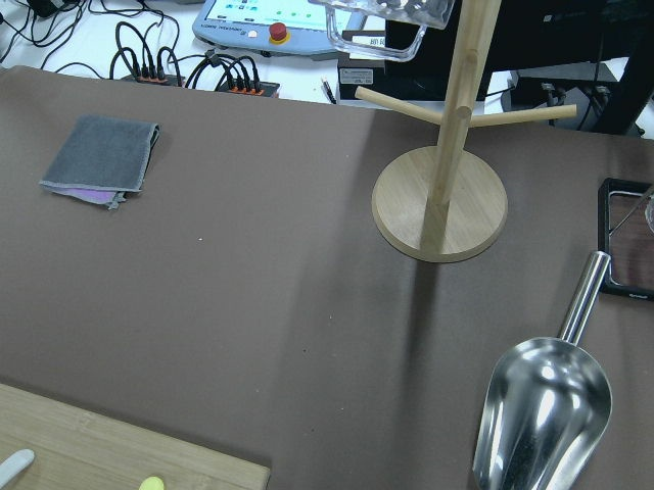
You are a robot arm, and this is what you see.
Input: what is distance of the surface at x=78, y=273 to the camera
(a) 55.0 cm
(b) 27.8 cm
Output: (a)
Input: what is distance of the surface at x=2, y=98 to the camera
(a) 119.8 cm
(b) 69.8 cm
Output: (b)
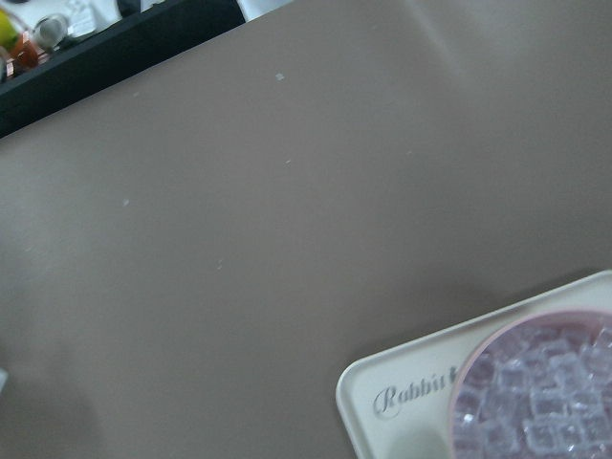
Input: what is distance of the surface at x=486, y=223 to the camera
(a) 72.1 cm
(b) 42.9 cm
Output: (b)
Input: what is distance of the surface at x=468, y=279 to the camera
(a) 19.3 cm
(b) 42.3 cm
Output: (b)
